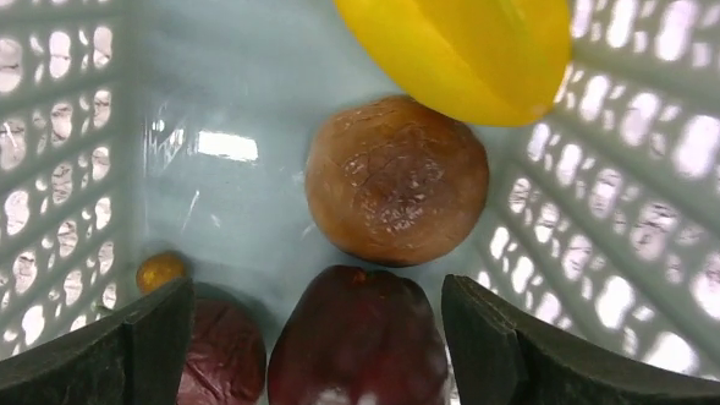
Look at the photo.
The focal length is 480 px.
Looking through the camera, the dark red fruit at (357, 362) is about 0.176 m away.
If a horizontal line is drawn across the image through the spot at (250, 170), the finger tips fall below it.
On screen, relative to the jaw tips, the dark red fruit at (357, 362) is lower.
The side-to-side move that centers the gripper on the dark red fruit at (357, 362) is 0.013 m to the right.
